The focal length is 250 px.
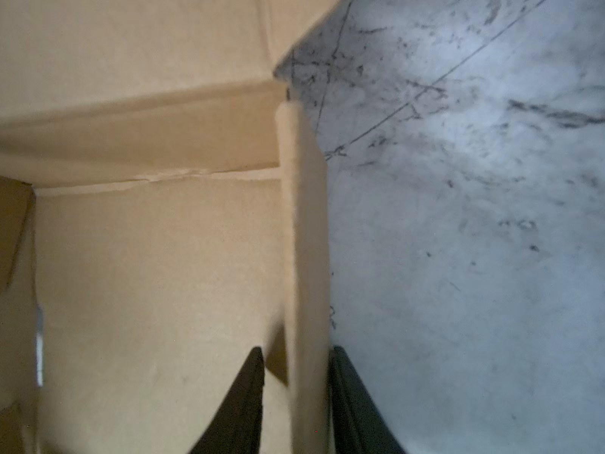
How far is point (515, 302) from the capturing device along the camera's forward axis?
0.086m

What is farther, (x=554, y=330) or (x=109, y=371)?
(x=109, y=371)

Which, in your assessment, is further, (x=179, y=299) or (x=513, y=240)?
(x=179, y=299)

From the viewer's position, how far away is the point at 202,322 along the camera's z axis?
10.8 cm

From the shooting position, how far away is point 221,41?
0.051m

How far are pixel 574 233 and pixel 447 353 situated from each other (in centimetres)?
5.4

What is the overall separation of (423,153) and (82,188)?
15.2 centimetres

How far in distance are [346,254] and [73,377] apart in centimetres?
14.6

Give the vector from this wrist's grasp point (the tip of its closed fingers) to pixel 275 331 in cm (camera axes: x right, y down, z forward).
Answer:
(-1.0, -1.0, 0.4)

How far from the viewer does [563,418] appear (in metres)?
0.084

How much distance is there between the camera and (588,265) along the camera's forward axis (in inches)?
3.19

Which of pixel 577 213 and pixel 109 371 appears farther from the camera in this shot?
pixel 109 371

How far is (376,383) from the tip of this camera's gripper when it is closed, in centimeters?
2.9

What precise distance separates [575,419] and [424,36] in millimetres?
128

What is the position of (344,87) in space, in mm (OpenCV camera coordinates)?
(16, -49, 95)

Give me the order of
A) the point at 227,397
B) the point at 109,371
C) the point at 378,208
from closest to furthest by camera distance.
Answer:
the point at 227,397
the point at 378,208
the point at 109,371

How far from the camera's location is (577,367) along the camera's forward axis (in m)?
0.083

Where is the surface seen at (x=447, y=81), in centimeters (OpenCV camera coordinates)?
(5.1, -4.7, 8.8)

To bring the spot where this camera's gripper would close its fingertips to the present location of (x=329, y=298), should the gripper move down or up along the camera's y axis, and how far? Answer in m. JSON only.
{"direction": "up", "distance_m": 0.023}

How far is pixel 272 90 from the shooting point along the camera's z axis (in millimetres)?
53

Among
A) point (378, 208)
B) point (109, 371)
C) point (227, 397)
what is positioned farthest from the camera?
point (109, 371)

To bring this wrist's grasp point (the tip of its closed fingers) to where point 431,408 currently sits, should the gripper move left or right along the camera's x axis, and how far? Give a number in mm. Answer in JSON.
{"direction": "right", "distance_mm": 47}

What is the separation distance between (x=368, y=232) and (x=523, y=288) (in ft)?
0.172

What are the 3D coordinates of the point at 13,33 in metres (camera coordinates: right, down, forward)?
(-0.073, -0.045, 0.061)

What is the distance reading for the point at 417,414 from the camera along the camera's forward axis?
0.094 meters

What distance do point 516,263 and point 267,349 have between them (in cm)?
9.3

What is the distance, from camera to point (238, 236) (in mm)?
103
